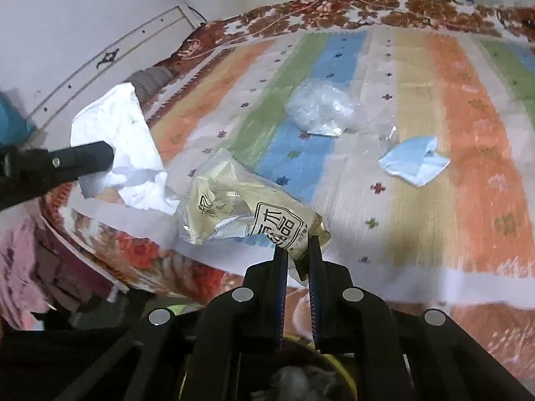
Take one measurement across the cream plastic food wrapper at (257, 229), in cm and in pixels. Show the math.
Real size ~ 6.1 cm
Edge pixels: (191, 185), (300, 257)
Size in pixels = sqrt((300 - 191)**2 + (257 - 185)**2) = 131 px
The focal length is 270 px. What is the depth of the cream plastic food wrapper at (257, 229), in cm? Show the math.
Distance = focal length * real size / size in pixels = 270 * 6.1 / 131 = 12.6 cm
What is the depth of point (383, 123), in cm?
44.5
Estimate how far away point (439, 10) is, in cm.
77.4
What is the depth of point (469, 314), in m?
0.208
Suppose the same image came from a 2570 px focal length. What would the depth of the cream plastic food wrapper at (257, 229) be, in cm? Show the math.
Distance = focal length * real size / size in pixels = 2570 * 6.1 / 131 = 119.7 cm
